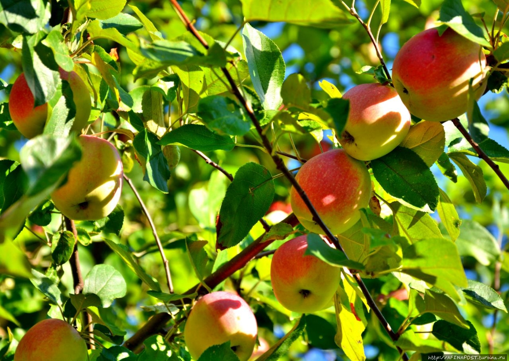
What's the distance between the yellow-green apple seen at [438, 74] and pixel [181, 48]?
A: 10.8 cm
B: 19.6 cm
B
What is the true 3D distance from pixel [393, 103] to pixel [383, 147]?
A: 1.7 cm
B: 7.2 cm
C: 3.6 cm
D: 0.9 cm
C
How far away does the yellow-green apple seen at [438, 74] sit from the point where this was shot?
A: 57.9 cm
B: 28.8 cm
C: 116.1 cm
A
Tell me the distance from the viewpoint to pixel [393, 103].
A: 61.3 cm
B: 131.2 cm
A
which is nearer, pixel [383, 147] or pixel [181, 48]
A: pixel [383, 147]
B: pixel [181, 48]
B
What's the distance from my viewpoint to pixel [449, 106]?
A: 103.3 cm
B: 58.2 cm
B
